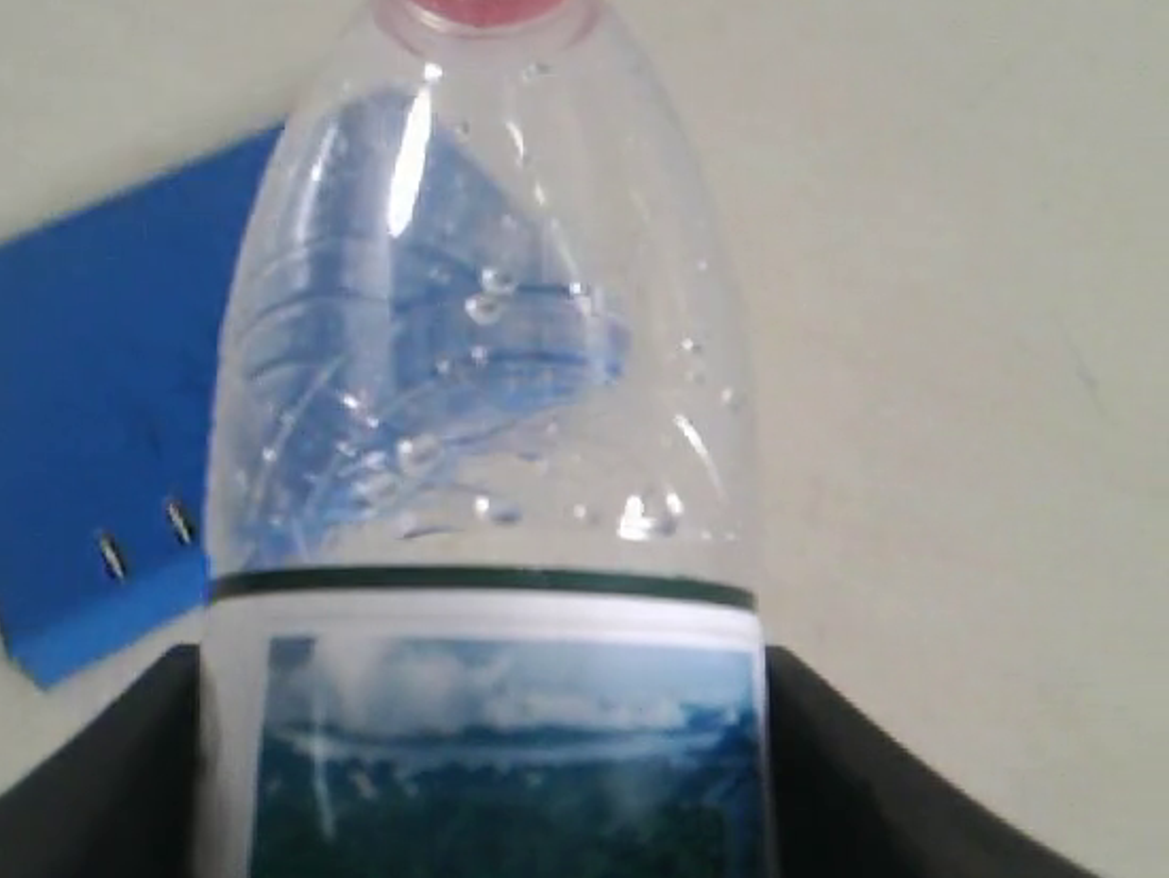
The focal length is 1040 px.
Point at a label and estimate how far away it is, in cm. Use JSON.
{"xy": [485, 785], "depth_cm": 8.0}
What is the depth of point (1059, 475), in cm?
31.8
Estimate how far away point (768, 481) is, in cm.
32.0
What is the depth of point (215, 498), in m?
0.292
